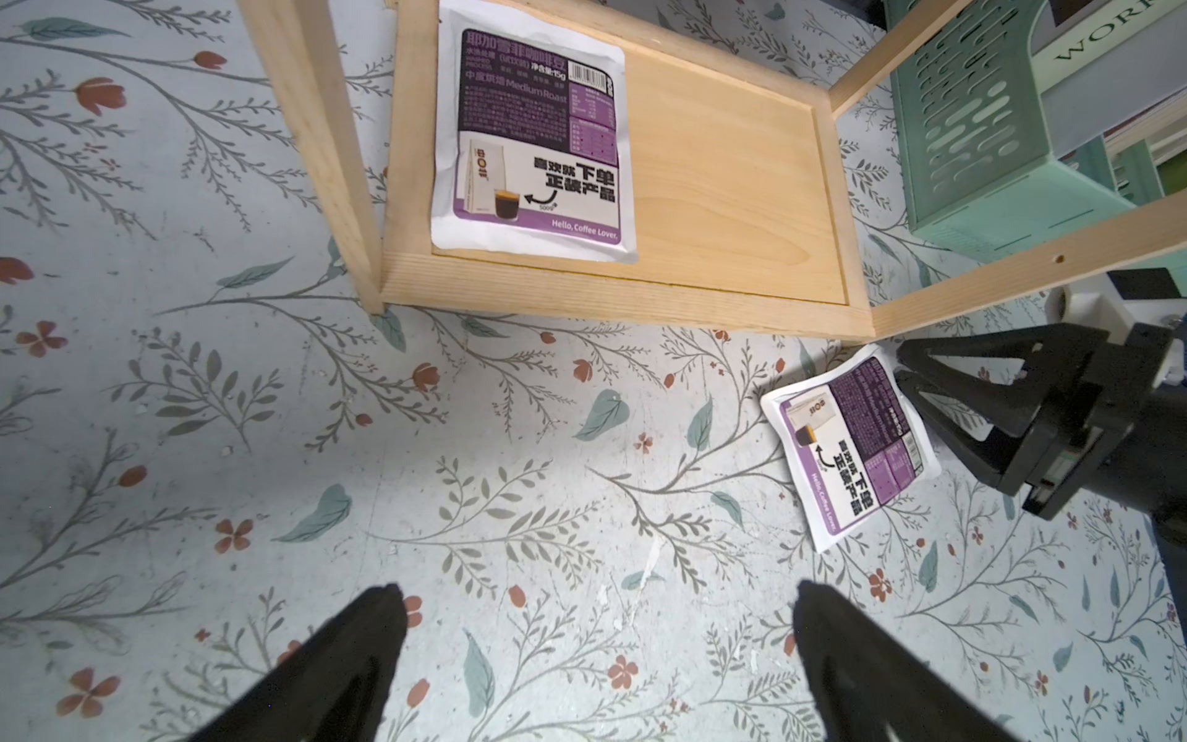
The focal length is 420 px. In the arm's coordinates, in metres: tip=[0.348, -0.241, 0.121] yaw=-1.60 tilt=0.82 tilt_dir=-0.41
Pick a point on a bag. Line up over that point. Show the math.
Bag: pixel (533, 191)
Going straight down, the gripper lands at: (508, 552)
Error right in the picture: about -0.002 m
Error up in the picture: about 0.151 m
Picture right, in the arm's axes = (cos(yaw), sin(yaw)) = (cos(-1.60), sin(-1.60)) = (-0.029, -1.000)
Picture up, in the arm's axes = (-sin(yaw), cos(yaw)) = (1.000, -0.029)
Move = error right * picture right + error up * picture up = -0.002 * (-0.029, -1.000) + 0.151 * (1.000, -0.029) = (0.151, -0.002) m
New position = tip + move = (0.348, -0.241) + (0.151, -0.002) = (0.499, -0.243) m
Distance to move = sqrt(0.151^2 + (-0.002)^2) = 0.151 m
Lined up already (within 0.02 m)? 0.151 >= 0.02, so no
